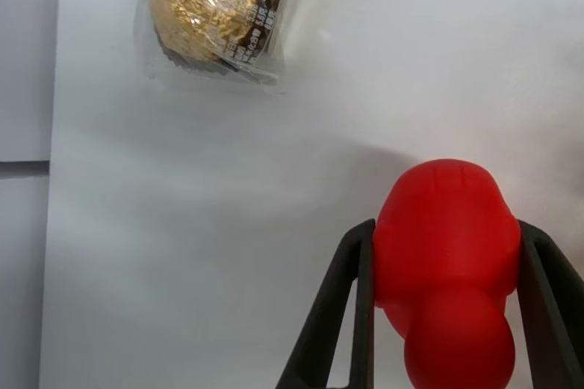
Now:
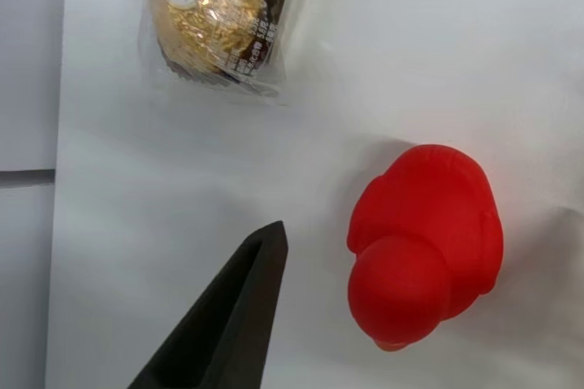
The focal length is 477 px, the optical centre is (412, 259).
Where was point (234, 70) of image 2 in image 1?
[232, 57]
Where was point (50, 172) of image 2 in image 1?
[44, 163]
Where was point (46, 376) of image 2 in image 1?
[40, 375]
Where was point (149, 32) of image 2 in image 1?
[145, 23]
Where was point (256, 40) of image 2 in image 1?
[255, 28]
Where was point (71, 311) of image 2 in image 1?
[66, 307]
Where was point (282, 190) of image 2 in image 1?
[280, 179]
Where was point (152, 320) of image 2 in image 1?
[149, 314]
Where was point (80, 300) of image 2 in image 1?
[76, 296]
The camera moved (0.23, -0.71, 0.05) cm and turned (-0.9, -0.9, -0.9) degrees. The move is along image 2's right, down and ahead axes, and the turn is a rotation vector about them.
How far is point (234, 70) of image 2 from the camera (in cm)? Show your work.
Match in image 1: (232, 57)
Lens distortion: small
With the camera's turn undone = (232, 57) rotated by (0.9, 0.9, 0.9) degrees = (243, 47)
Parallax in y = 47 - 70 = -23 px
Pixels from centre = 47 - 259 = -212 px
Depth = (focal length * move down - pixels from centre * move ahead) / parallax = (477 * (-0.71) - (-212) * 0.05) / (-23) = (-338.67 - (-10.6)) / (-23) = -328.07 / (-23) = 14.3 cm
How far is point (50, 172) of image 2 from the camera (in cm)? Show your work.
Match in image 1: (44, 163)
Lens distortion: too large to triangulate
Depth by eye: about 19.1 cm
